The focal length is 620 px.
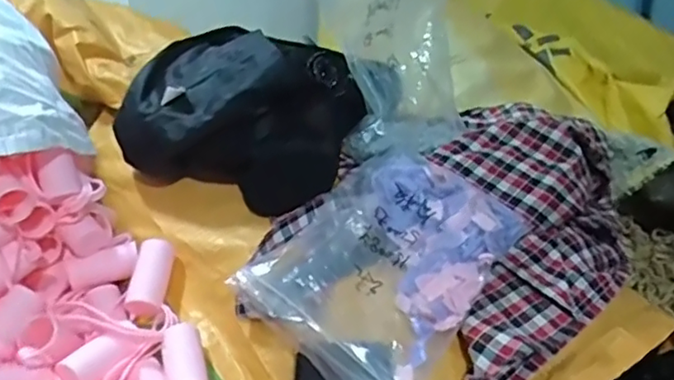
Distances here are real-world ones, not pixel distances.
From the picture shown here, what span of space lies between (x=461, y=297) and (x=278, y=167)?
19.2 cm

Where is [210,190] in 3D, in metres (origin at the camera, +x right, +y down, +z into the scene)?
(-0.125, 0.000, 0.611)

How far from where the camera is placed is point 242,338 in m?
0.507

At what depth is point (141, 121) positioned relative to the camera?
0.569m

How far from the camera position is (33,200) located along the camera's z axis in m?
0.516

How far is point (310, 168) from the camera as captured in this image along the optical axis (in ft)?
1.774

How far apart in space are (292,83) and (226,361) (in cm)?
23.7

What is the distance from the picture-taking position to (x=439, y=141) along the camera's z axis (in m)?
0.658

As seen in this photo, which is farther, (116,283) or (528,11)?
(528,11)

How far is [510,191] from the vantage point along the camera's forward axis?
607 millimetres

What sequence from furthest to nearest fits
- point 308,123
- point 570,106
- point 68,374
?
1. point 570,106
2. point 308,123
3. point 68,374

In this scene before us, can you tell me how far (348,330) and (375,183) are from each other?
0.147 metres

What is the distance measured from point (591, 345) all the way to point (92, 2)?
0.778 metres

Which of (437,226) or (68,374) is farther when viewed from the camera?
(437,226)

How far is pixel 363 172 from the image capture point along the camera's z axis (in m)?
0.601

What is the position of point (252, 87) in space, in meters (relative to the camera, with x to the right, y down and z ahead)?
(-0.072, -0.087, 0.531)

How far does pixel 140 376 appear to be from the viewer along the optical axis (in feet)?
1.581

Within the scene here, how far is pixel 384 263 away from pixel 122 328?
0.215 metres

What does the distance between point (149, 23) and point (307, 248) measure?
1.715 feet

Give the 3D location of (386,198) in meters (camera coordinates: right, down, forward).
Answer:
(0.045, 0.008, 0.560)

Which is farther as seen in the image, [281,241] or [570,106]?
[570,106]

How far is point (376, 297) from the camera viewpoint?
0.489 meters

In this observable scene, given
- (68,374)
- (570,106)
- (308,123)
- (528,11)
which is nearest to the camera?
(68,374)
